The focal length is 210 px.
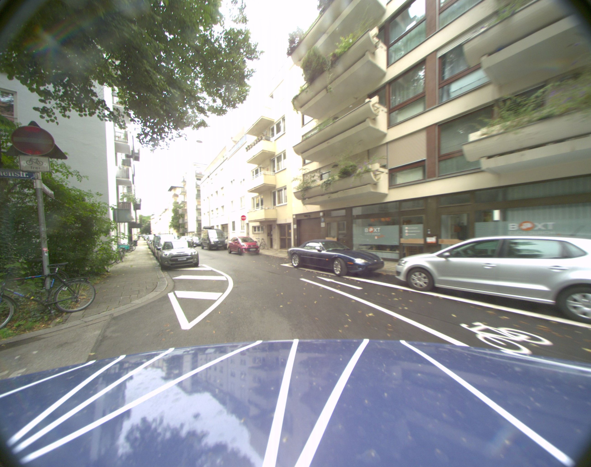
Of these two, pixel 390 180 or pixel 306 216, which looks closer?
pixel 390 180

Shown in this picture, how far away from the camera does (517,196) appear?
21.0ft

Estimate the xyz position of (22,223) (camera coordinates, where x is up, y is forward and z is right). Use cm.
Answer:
(33, 553, -730)

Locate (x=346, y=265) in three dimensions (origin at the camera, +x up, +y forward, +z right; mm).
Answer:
(-992, 6962, 1677)

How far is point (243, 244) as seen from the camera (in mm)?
16126

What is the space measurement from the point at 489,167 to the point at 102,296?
36.9ft

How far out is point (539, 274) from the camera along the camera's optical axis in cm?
367

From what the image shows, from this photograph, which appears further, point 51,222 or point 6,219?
point 51,222

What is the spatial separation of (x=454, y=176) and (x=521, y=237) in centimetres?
275

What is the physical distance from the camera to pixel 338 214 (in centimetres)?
1381

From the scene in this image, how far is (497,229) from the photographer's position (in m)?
6.70

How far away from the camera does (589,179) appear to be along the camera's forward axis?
17.0ft

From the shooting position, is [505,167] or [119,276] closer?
[505,167]

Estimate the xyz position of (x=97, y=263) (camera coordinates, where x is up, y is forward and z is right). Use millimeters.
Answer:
(-1022, 7776, -7456)

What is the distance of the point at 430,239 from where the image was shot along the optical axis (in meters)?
8.12

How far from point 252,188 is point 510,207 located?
55.4ft

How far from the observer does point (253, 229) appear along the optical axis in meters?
22.1

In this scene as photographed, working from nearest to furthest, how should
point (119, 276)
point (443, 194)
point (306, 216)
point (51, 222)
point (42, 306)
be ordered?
point (42, 306) < point (51, 222) < point (443, 194) < point (119, 276) < point (306, 216)

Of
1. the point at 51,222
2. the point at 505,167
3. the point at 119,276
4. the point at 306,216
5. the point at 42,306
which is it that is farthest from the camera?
the point at 306,216

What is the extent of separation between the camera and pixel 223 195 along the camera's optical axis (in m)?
32.4

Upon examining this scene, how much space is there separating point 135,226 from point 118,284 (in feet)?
93.9

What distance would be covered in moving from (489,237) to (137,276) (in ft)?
42.9

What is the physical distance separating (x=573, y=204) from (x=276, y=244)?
51.1 ft
